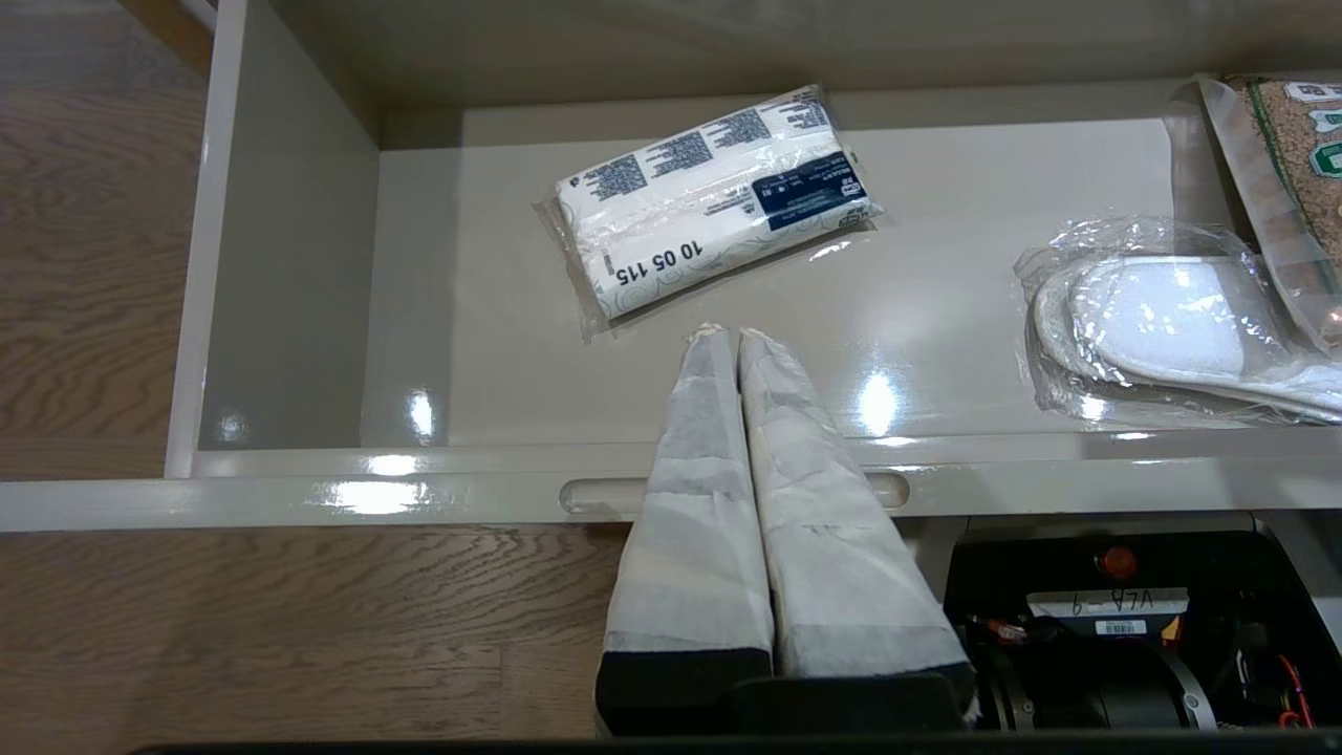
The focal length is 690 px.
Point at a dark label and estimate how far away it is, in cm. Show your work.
Position in the image: (812, 192)
Edge pixels: (762, 206), (853, 173)
Size in the image = √((853 − 762)² + (206 − 173)²) = 97 px
Actual size ≈ 6.5 cm
Depth = focal length × actual size / size in the image = 690 × 6.5 / 97 = 46.2 cm
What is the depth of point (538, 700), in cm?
79.5
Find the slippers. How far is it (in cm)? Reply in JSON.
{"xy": [1164, 324], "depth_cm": 42.1}
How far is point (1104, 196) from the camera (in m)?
0.469
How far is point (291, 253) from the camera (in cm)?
39.0
